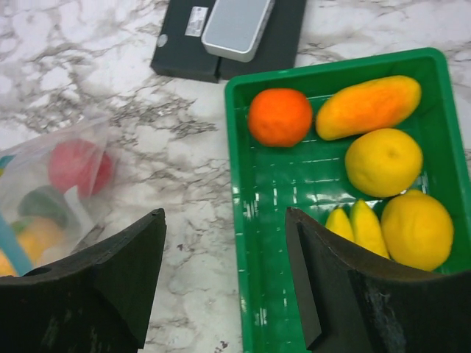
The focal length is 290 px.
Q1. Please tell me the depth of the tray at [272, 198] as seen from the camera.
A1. Roughly 14.9 inches.

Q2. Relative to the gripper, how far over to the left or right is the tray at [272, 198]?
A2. 2.1 inches right.

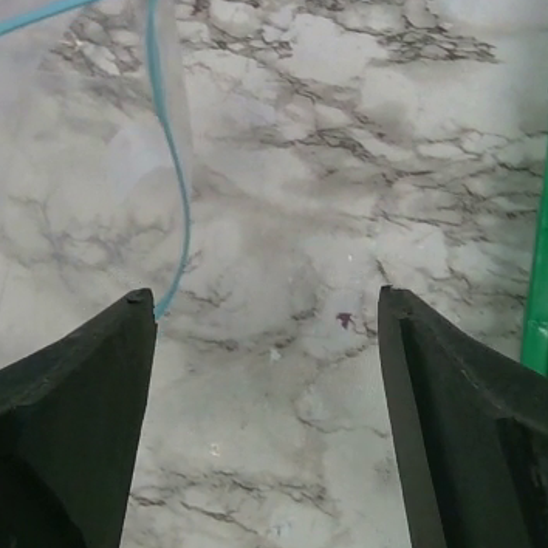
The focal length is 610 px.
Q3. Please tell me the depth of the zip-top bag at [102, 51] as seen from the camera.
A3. Roughly 16.2 inches.

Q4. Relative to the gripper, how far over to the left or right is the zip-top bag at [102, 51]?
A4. 4.8 inches left.

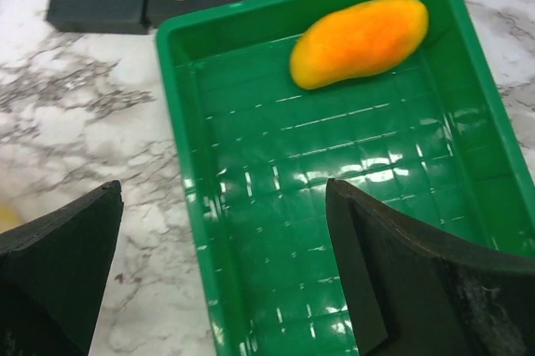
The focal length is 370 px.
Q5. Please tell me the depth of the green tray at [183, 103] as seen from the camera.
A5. Roughly 11.7 inches.

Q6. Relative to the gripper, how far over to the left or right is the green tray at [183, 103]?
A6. 1.6 inches left.

